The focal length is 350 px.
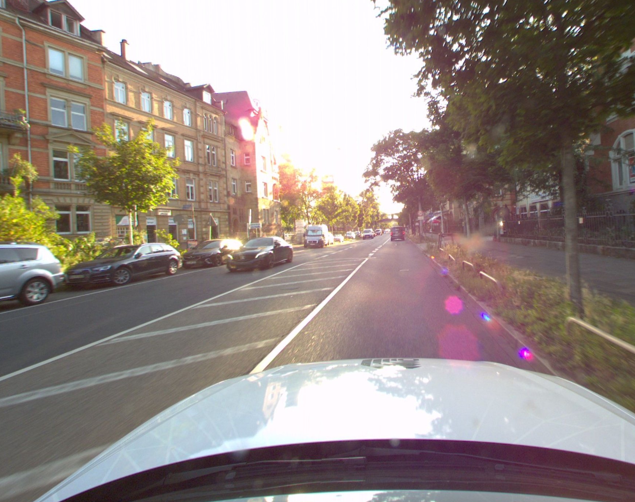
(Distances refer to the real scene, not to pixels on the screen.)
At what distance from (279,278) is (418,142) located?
6.42 meters

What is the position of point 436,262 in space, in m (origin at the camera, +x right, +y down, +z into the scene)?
(4.64, 0.47, 13.20)

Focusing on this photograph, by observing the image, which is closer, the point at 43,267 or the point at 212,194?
the point at 43,267

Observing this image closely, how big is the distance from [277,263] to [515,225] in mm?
14295

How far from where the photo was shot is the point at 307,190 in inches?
2646

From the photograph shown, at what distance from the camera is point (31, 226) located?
59.0 feet

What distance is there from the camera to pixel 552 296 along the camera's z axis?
5.36 metres

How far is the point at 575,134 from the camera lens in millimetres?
4391

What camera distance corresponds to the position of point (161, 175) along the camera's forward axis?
18333mm

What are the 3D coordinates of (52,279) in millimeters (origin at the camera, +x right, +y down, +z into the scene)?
(-7163, 730, 11599)

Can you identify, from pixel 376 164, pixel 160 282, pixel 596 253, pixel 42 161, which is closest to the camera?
pixel 596 253

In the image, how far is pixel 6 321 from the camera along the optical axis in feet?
29.1

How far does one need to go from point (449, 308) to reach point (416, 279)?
386cm

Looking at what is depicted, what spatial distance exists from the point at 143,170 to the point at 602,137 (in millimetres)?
24361

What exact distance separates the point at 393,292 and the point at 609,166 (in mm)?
18160

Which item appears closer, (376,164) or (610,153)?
(610,153)

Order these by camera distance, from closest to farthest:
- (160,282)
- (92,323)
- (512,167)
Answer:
(512,167)
(92,323)
(160,282)

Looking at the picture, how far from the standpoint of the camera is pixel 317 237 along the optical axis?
39.5m

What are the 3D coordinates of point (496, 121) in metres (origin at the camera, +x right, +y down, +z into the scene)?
(2.52, -1.81, 4.53)

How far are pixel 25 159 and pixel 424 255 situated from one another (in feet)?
89.0

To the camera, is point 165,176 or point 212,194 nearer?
point 165,176

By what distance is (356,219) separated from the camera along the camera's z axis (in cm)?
7479

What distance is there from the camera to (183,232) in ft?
124
